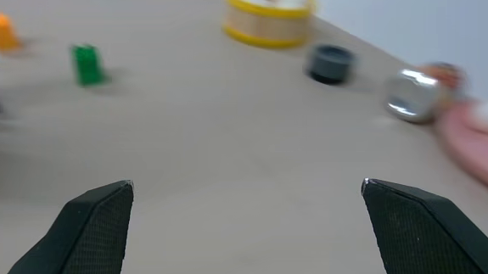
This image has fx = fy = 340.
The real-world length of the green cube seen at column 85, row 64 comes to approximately 0.05 m.
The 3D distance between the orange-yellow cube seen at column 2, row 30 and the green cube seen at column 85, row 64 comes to 0.15 m.
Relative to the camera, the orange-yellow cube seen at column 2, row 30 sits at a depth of 0.45 m.
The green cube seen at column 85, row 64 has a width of 0.03 m.
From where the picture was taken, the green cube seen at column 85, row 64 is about 0.40 m away.
